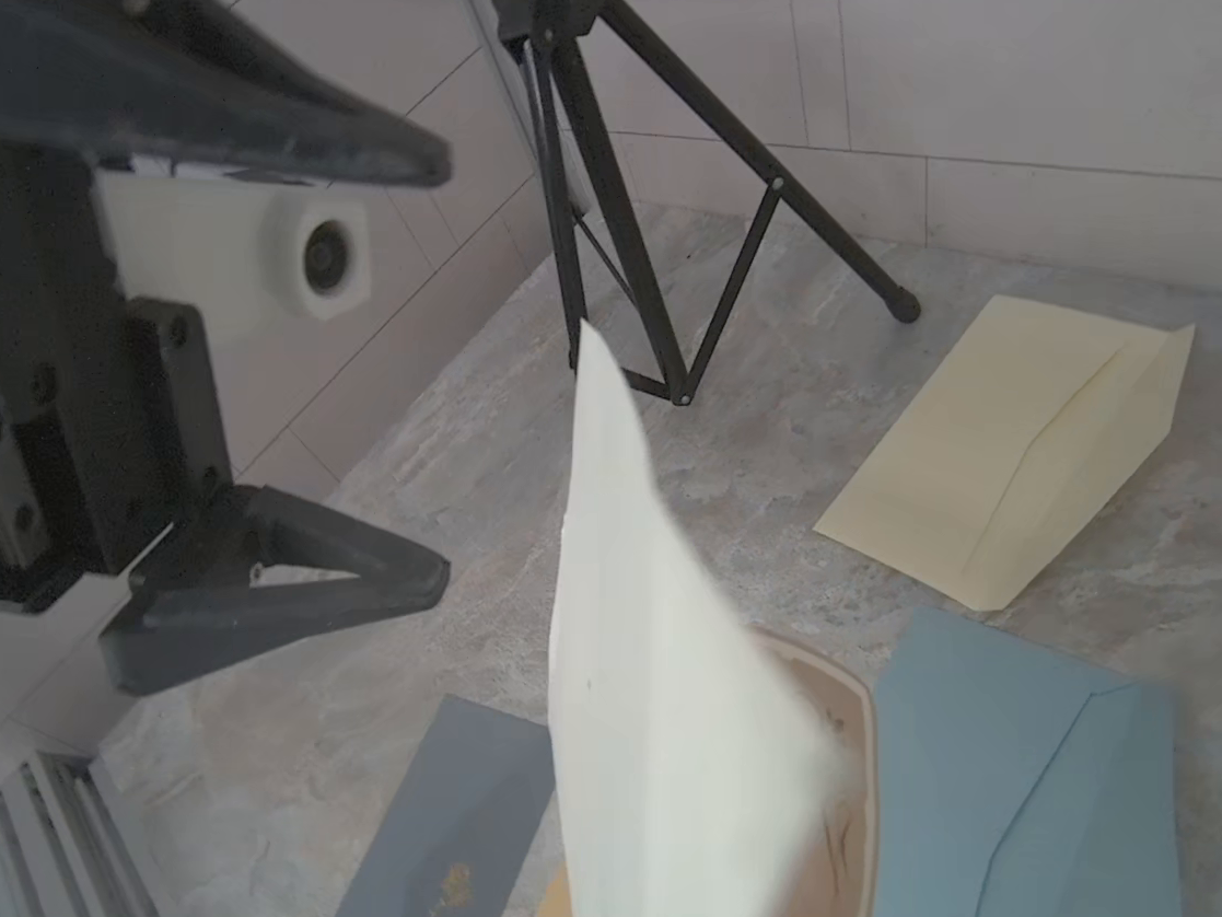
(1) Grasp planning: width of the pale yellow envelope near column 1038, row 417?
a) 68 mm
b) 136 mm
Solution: b)
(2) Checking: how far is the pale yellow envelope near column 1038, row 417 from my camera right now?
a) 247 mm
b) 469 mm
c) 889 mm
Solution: b)
